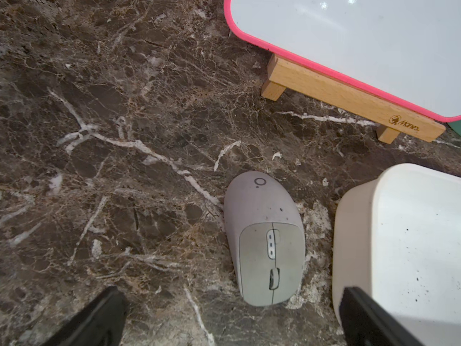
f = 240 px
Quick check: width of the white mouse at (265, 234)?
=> 0.063m
